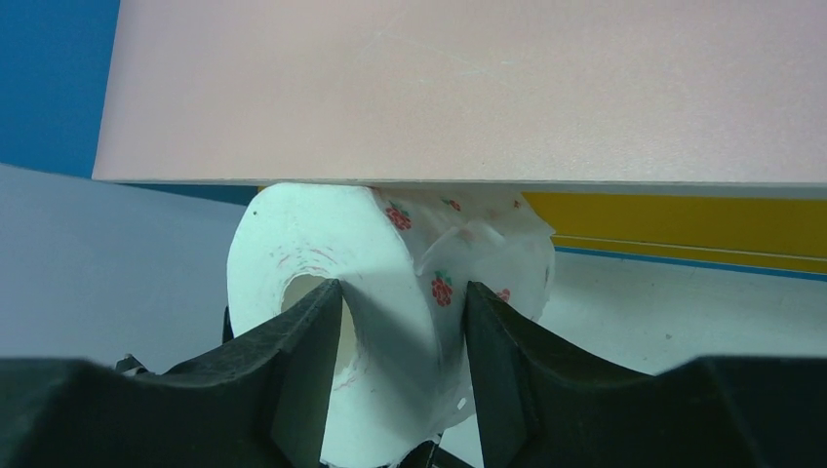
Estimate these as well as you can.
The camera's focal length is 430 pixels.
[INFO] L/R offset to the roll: 0.3 centimetres to the right.
